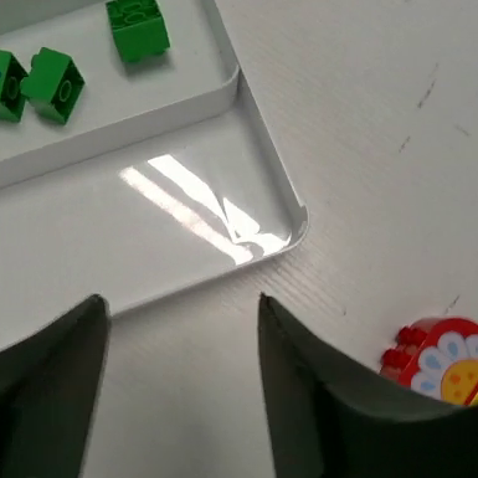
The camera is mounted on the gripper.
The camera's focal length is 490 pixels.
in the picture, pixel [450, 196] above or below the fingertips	above
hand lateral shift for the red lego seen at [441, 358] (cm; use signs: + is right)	+13
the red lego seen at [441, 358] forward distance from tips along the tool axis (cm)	4
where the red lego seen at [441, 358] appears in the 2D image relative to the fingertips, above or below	below
